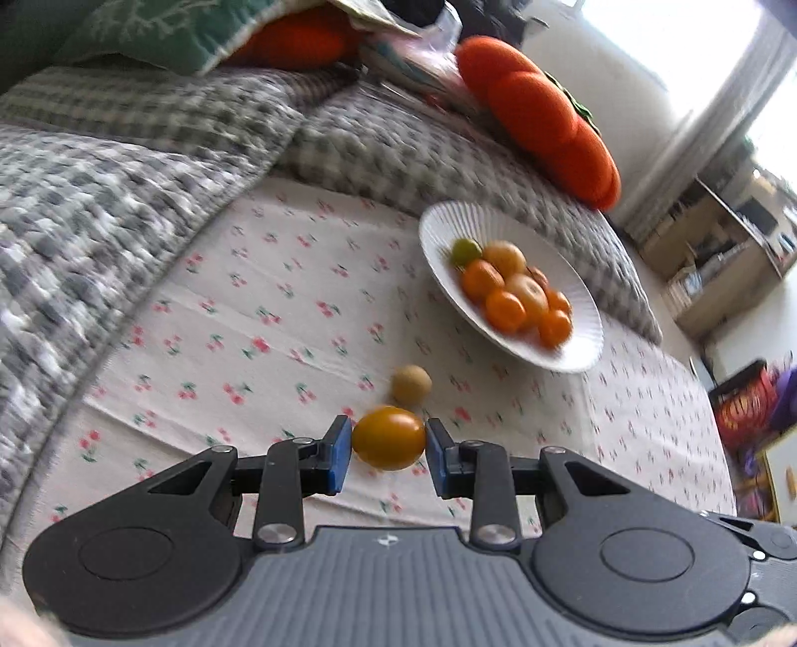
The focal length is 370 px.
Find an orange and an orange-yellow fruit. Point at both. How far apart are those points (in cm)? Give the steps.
Orange: at (479, 279), depth ≈ 30.7 cm
Orange-yellow fruit: at (388, 436), depth ≈ 14.5 cm
Offset across the image ≈ 11.9 cm
Depth offset = 30.7 - 14.5 = 16.2 cm
Straight-line distance = sqrt(offset across the image^2 + depth offset^2) = sqrt(11.9^2 + 16.2^2) = 20.1 cm
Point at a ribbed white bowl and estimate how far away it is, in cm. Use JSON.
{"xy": [447, 221], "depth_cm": 35.3}
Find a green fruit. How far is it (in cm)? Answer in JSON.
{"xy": [466, 250], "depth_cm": 32.4}
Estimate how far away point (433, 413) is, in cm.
25.9
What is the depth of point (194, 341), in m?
0.221
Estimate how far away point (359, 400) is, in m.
0.244
